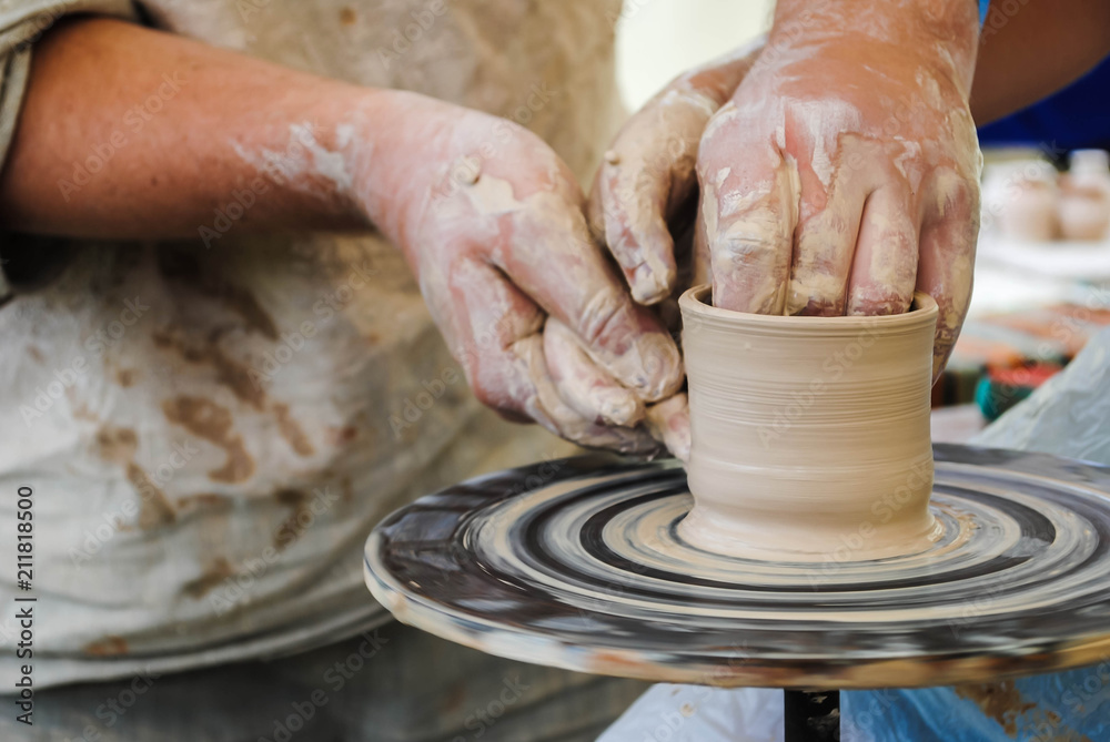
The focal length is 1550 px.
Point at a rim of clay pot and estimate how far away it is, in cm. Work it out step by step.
Position in the image: (798, 322)
Edges: (678, 304), (936, 319)
Size in pixels = √((936 - 678)² + (319 - 304)²) = 258 px
Actual size ≈ 9.5 cm
Distance = focal length · actual size / size in pixels = 1550 · 9.5 / 258 = 57.1 cm
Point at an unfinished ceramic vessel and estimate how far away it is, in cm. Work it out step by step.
Position in the image: (809, 433)
Edges: (703, 286), (896, 552)
Size in pixels = √((896 - 703)² + (552 - 286)²) = 329 px
Actual size ≈ 12.3 cm
Distance = focal length · actual size / size in pixels = 1550 · 12.3 / 329 = 57.9 cm
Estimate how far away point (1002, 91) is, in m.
0.809
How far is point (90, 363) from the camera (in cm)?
77.1
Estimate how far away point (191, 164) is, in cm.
69.7
